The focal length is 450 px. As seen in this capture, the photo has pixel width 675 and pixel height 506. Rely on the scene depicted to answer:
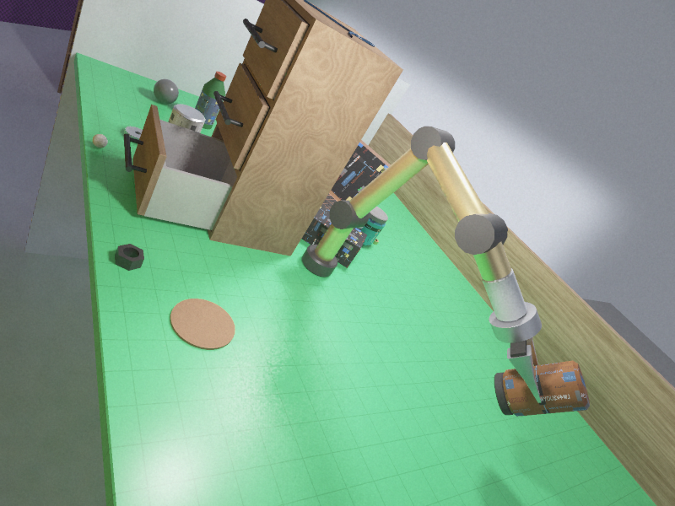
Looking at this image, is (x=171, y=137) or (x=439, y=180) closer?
(x=439, y=180)

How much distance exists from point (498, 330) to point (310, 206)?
43.6 cm

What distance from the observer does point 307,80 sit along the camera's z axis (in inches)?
29.21

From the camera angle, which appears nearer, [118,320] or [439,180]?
[118,320]

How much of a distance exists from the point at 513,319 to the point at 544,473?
1.263 feet

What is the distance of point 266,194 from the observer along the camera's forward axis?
2.830ft

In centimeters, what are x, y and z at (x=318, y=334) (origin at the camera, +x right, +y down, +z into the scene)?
(-3.5, 15.2, 83.4)

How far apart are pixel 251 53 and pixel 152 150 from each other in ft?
0.858

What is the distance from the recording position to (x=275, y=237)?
943mm

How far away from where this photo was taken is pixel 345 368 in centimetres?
79.9

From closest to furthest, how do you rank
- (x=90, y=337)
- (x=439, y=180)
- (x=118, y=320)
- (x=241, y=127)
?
(x=118, y=320) → (x=439, y=180) → (x=241, y=127) → (x=90, y=337)

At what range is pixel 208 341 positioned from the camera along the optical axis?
68.0 centimetres

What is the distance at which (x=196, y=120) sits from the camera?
3.362 ft

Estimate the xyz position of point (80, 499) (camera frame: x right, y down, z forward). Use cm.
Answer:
(-63.0, 60.5, 109.8)

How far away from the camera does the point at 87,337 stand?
1445 mm

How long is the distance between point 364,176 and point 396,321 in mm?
504

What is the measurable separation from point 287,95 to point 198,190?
0.240 meters

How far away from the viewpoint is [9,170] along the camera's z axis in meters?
1.850

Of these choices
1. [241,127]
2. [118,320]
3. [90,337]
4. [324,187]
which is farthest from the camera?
[90,337]

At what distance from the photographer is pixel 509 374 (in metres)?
0.760

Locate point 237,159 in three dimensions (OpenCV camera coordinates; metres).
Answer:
(-0.181, -0.169, 0.811)

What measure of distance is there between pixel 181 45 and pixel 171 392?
3.695 ft

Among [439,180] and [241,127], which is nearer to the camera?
[439,180]
